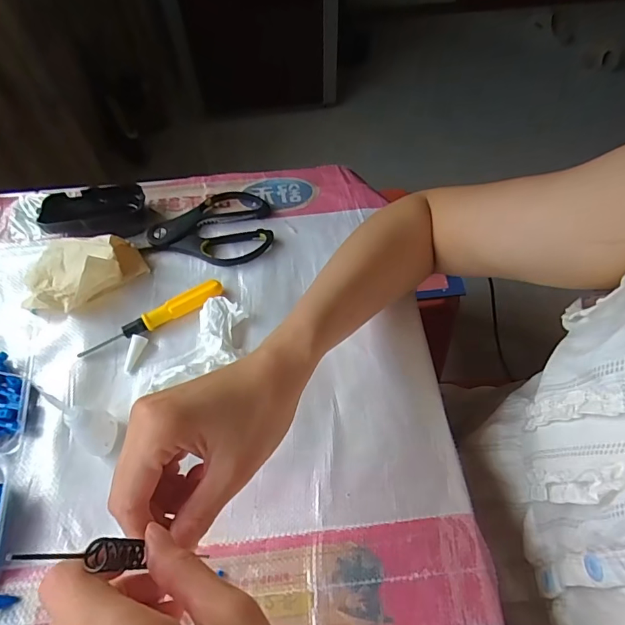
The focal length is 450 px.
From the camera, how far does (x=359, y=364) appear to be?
416mm

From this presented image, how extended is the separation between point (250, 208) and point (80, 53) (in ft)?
4.361

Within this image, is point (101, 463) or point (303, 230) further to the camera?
point (303, 230)

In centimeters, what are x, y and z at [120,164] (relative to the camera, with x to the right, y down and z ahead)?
(-73.3, -56.3, 173.2)

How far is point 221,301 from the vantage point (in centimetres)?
43.9

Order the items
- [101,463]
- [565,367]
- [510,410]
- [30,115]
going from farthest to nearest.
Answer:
[30,115] → [510,410] → [101,463] → [565,367]

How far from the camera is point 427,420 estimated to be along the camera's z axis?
0.390 meters

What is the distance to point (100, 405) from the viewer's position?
1.331ft

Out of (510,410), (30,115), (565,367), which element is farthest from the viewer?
(30,115)

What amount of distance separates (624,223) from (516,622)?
1.130ft

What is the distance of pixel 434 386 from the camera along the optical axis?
15.70 inches

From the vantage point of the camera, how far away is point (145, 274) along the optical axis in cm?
47.5

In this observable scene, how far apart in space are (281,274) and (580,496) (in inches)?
12.48

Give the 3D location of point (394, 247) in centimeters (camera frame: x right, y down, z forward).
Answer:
(6.7, -5.3, 37.1)

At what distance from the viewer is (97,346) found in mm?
426

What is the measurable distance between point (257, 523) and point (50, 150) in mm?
1384

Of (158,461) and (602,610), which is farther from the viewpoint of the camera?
(602,610)

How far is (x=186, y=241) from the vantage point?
0.487 meters

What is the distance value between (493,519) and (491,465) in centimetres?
5.7

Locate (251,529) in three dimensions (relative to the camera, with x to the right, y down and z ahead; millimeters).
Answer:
(-47, 168, 352)

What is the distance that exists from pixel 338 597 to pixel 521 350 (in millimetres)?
1084

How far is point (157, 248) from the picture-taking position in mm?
490
